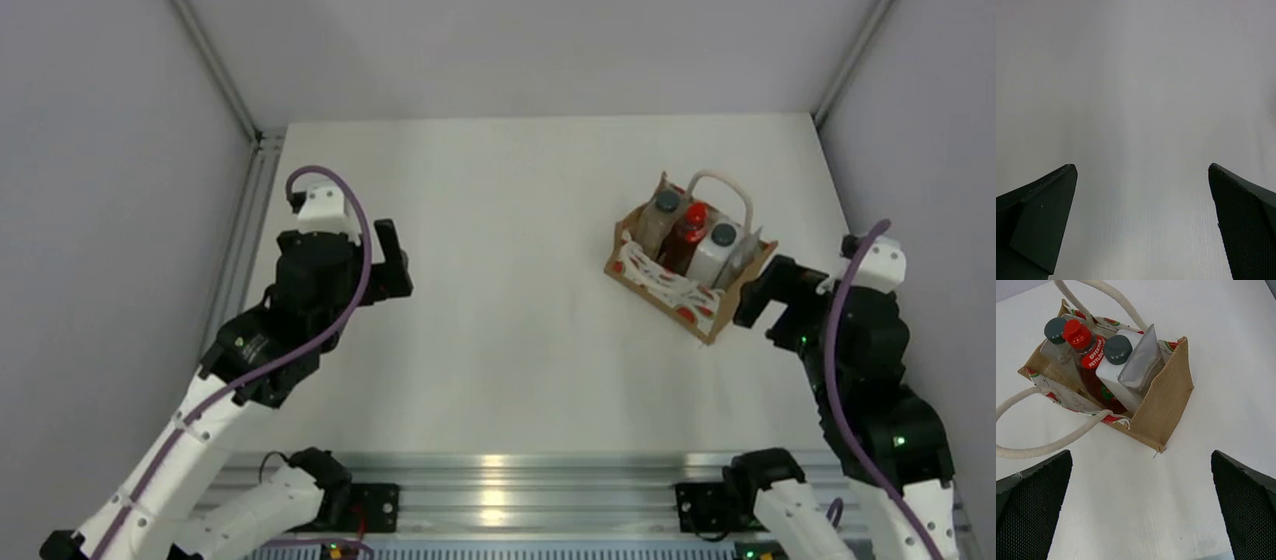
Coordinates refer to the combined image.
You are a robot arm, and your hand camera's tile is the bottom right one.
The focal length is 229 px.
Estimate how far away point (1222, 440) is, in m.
0.392
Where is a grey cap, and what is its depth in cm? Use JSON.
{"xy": [1054, 330], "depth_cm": 30.3}
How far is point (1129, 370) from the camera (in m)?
0.248
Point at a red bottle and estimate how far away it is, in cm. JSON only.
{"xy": [1077, 333], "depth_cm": 26.5}
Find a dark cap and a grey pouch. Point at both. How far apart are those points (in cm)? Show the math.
Dark cap: at (1117, 350), depth ~ 27.1 cm
Grey pouch: at (1141, 358), depth ~ 25.8 cm
Difference in the image plane ~ 3.2 cm
Depth difference = 27.1 - 25.8 = 1.3 cm
Total distance = sqrt(difference in the image plane**2 + depth difference**2) = sqrt(3.2**2 + 1.3**2) = 3.5 cm
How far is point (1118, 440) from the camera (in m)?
0.432
